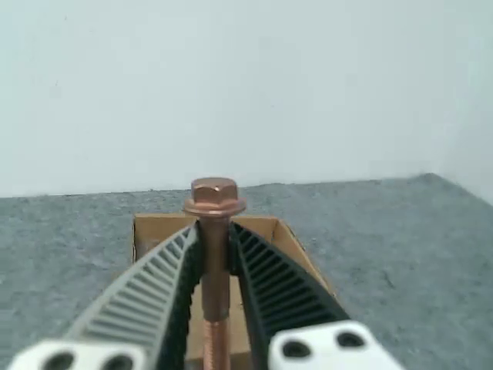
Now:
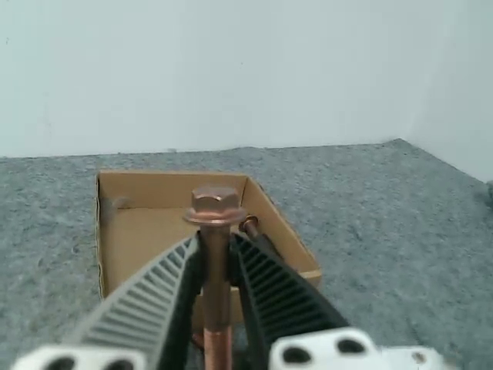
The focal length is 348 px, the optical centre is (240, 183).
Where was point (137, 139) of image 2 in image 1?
[168, 176]
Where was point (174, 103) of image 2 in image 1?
[204, 142]
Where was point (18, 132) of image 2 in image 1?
[58, 171]
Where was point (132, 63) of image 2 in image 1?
[167, 106]
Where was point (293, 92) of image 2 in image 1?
[321, 129]
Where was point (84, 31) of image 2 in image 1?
[123, 79]
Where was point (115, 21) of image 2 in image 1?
[153, 69]
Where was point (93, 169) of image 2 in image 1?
[126, 208]
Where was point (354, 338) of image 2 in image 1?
on the gripper
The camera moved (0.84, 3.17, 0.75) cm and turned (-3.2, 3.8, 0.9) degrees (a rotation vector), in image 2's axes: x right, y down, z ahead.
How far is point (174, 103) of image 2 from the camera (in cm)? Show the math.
In image 1: (204, 142)
Lens distortion: small
With the camera's turn undone = (204, 142) rotated by (3.2, -3.8, -0.9) degrees = (179, 122)
Shift in y = 122 - 103 = 19 px
Pixels from centre = 122 - 183 = -61 px
Depth = (focal length * move down - pixels from centre * move ahead) / shift = (348 * 3.17 - (-61) * 0.75) / 19 = (1103.16 - (-45.75)) / 19 = 1148.91 / 19 = 60.5 cm
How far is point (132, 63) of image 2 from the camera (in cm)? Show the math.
In image 1: (167, 106)
Lens distortion: small
With the camera's turn undone = (167, 106) rotated by (3.2, -3.8, -0.9) degrees = (140, 85)
Shift in y = 85 - 63 = 22 px
Pixels from centre = 85 - 183 = -98 px
Depth = (focal length * move down - pixels from centre * move ahead) / shift = (348 * 3.17 - (-98) * 0.75) / 22 = (1103.16 - (-73.5)) / 22 = 1176.66 / 22 = 53.5 cm
